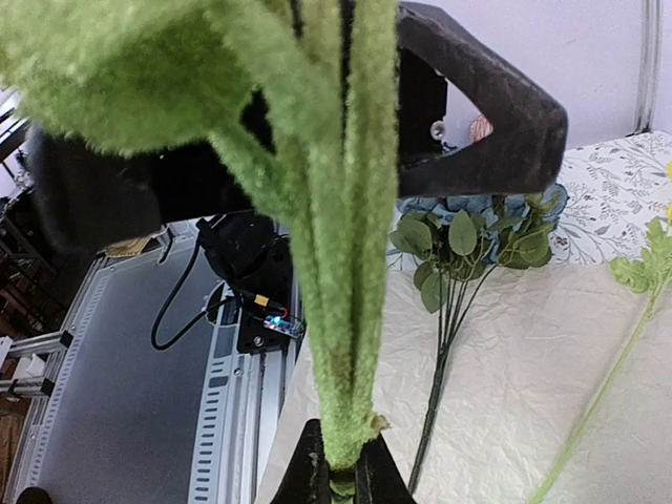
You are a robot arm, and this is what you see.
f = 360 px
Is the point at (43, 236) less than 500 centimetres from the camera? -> Yes.
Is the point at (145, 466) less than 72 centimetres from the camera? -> Yes.
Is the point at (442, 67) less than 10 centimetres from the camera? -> Yes.
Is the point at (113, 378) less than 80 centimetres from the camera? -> Yes.
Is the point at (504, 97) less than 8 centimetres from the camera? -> Yes.
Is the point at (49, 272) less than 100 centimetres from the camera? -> No.
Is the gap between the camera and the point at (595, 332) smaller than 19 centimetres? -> No.
